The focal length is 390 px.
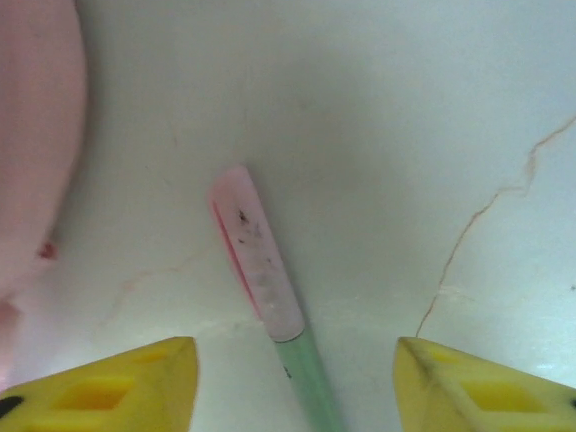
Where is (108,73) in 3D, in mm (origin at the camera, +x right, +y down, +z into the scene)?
(-55, -44, 120)

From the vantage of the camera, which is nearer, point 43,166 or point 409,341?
point 409,341

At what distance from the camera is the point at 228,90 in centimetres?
11.9

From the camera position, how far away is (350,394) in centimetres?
14.7

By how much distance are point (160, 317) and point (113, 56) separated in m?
0.090

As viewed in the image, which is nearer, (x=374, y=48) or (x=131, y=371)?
(x=131, y=371)

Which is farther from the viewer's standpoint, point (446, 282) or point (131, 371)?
point (446, 282)

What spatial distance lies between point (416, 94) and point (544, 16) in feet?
0.129

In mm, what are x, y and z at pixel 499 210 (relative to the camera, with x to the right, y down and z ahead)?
(67, -2, 124)

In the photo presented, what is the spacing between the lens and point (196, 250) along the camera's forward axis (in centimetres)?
13.5

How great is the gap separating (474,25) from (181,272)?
0.120 m

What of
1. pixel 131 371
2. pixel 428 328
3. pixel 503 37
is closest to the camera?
pixel 131 371

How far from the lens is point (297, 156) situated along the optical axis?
12.3cm

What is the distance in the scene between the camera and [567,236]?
12.5cm

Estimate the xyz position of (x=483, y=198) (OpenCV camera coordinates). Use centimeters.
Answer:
(6.2, -0.6, 12.3)

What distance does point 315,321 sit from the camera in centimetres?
13.9

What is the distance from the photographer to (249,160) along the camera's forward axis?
12.5 centimetres

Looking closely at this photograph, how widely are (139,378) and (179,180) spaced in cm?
7.1

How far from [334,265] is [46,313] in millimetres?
110

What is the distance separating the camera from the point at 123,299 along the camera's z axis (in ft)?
0.469

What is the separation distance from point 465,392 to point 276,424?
0.108m

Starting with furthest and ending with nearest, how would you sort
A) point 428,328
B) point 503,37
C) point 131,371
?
point 428,328
point 503,37
point 131,371

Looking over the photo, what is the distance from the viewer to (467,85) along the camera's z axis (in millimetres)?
114
